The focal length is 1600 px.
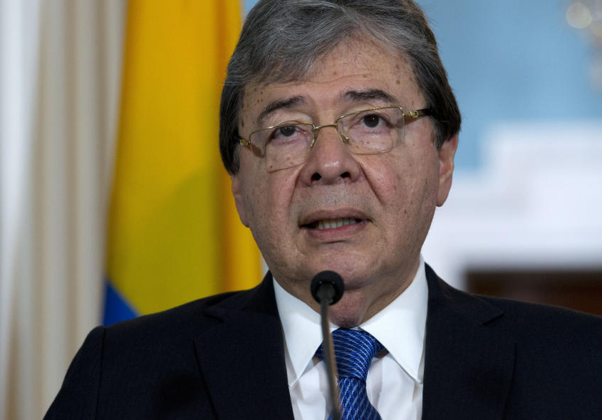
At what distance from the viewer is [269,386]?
9.16 ft

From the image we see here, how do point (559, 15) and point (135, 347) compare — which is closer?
point (135, 347)

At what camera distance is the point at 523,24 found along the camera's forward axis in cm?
808

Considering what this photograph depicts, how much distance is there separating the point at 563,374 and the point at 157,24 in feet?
6.06

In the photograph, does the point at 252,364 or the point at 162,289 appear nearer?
the point at 252,364

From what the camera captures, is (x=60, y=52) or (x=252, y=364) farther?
(x=60, y=52)

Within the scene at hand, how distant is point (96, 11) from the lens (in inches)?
181

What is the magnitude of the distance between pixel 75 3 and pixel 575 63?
4.09 m

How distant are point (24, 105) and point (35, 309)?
574 mm

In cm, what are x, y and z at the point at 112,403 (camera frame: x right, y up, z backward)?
(-33, -35, -284)

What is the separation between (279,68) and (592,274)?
5.57 meters

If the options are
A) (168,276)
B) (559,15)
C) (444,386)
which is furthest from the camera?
(559,15)

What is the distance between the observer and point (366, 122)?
9.73 ft

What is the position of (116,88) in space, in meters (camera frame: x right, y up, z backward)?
(-0.53, 0.35, -4.61)

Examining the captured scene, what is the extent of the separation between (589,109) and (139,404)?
18.5 feet

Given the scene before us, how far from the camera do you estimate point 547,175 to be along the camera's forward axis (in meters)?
8.02

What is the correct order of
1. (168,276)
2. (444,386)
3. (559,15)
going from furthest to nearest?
1. (559,15)
2. (168,276)
3. (444,386)

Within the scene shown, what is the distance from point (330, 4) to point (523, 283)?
17.8 feet

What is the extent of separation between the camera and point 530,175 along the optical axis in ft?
26.3

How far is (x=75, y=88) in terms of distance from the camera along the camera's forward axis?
453cm

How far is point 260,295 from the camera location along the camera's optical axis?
3.16 m

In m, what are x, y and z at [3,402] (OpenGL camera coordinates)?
(-0.80, -0.52, -4.27)

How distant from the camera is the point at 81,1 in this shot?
180 inches
